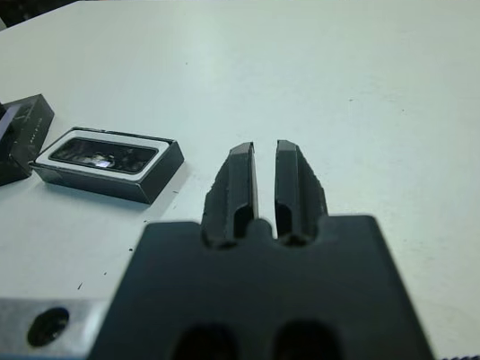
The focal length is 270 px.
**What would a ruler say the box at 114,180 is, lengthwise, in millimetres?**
around 107 mm

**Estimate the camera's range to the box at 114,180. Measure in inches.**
around 7 in

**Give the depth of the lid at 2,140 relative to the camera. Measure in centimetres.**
around 22 cm

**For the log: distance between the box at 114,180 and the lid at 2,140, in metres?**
around 0.13 m

